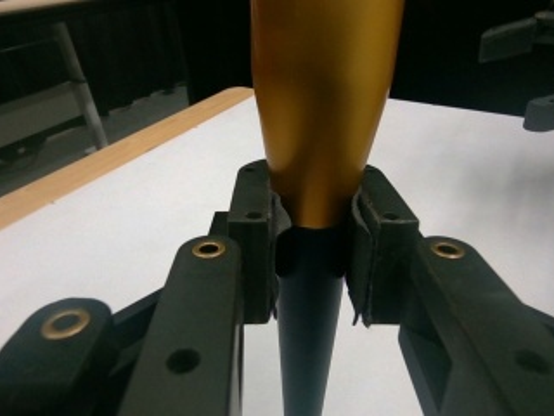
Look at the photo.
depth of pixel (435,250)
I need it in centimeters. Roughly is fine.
8
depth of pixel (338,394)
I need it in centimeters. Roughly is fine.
20
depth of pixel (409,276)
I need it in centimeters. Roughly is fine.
8
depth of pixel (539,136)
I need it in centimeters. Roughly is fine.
43
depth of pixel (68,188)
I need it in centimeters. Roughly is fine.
42
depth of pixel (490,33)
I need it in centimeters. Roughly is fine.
30
